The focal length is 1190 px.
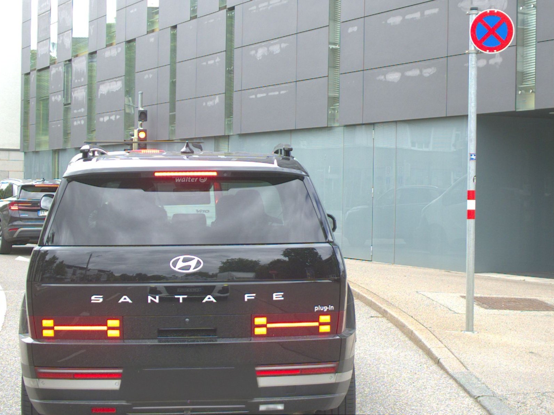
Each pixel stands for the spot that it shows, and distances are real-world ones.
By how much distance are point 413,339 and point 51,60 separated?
122ft

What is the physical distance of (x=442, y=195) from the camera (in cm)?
2196

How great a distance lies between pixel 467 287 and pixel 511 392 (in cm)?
875

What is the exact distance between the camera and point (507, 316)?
12981mm

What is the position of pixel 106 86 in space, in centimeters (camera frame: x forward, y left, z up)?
(4062, 584, 410)

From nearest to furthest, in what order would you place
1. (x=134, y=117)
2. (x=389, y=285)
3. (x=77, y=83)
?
(x=389, y=285), (x=134, y=117), (x=77, y=83)

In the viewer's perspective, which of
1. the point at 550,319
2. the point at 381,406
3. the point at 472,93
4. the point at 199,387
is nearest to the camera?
the point at 199,387

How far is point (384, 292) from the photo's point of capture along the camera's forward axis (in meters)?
15.4

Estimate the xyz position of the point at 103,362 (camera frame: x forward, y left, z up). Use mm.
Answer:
(5958, 873, -776)

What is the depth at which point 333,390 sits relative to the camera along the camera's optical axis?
6.00 m

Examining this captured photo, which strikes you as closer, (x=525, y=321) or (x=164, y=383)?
(x=164, y=383)

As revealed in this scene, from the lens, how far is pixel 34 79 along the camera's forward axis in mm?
49044

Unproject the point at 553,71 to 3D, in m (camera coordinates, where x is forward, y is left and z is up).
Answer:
(18.83, -4.38, 2.14)

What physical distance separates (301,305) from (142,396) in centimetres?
96

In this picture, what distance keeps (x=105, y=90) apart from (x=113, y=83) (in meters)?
1.28

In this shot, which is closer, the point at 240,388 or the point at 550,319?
the point at 240,388

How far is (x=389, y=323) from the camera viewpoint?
12875 millimetres

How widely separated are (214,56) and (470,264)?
12.8m

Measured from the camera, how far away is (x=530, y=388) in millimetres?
8785

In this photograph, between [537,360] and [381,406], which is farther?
[537,360]

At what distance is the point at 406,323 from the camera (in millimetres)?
12291

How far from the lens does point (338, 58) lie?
991 inches

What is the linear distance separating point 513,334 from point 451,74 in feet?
34.8
